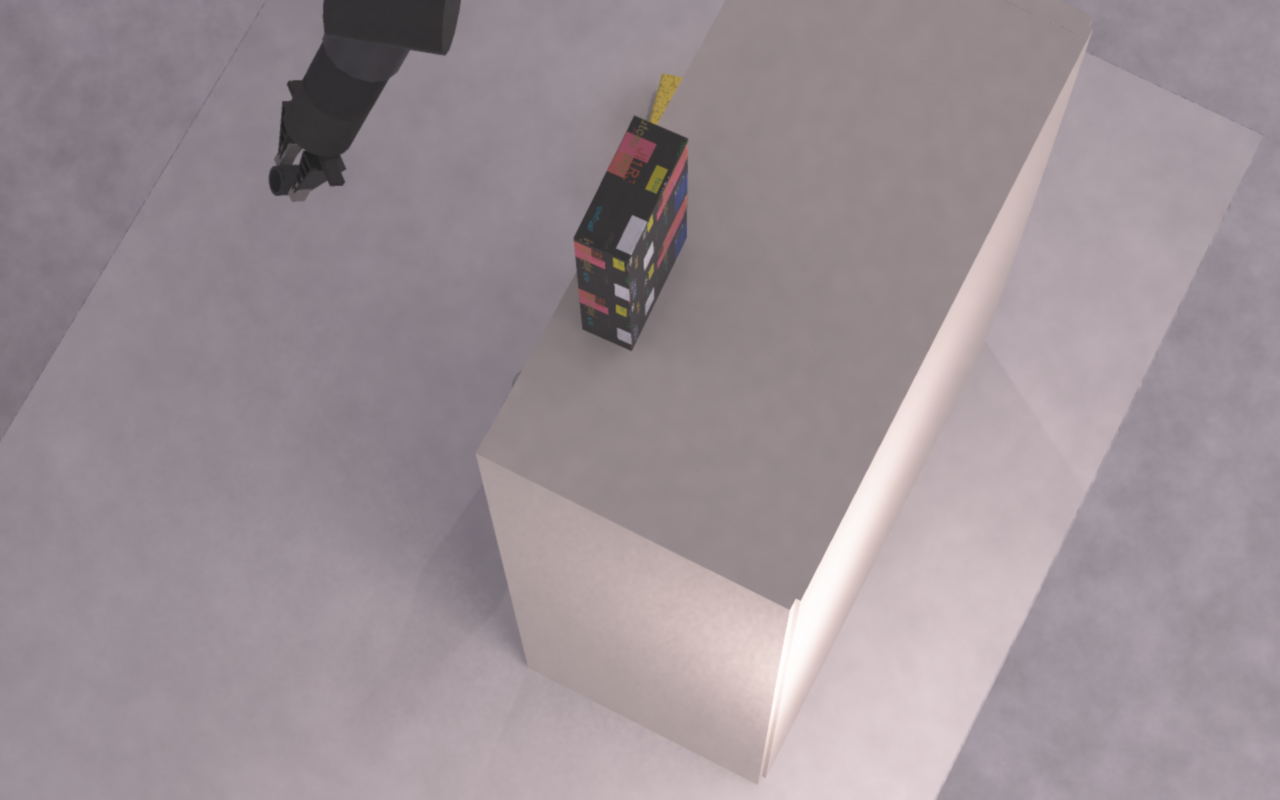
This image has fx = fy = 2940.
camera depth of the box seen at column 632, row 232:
179cm.
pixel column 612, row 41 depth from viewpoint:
283cm.
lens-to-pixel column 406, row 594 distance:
268cm.
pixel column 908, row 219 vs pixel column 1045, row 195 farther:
Pixel column 1045, row 195.
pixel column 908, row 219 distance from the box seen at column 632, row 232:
27cm.
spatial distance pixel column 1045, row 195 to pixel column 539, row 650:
67cm.
